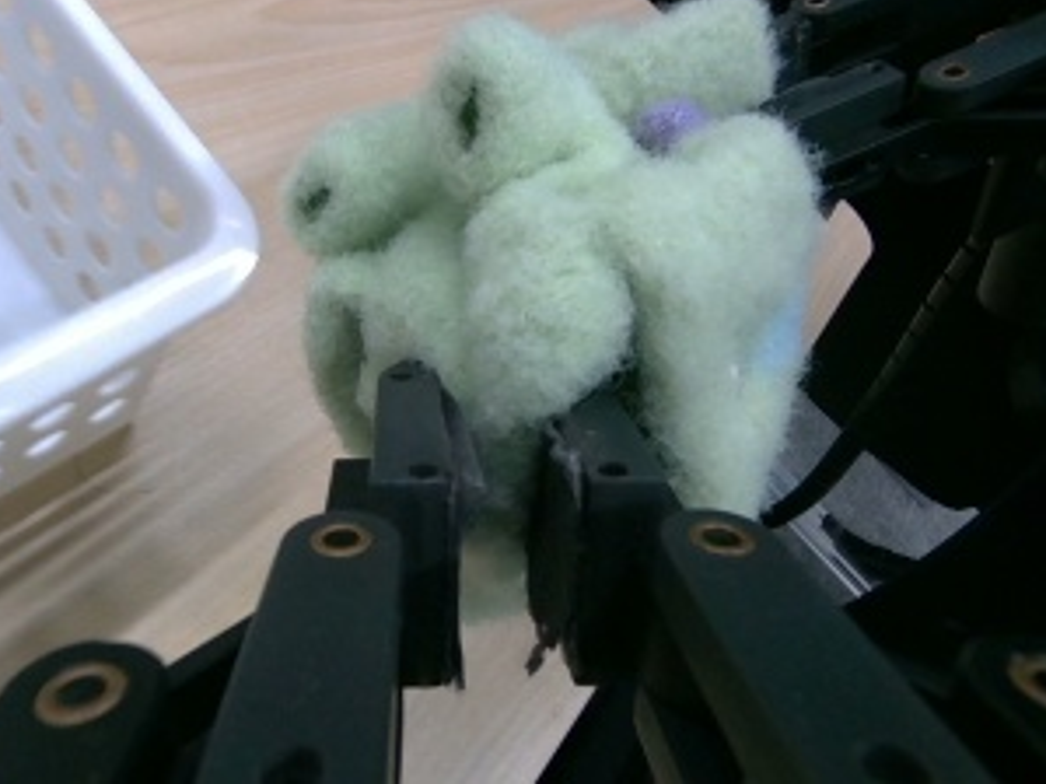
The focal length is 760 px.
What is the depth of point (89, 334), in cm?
11.4
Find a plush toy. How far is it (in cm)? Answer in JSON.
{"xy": [554, 215], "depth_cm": 9.0}
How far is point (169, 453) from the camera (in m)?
0.197
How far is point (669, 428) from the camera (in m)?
0.095
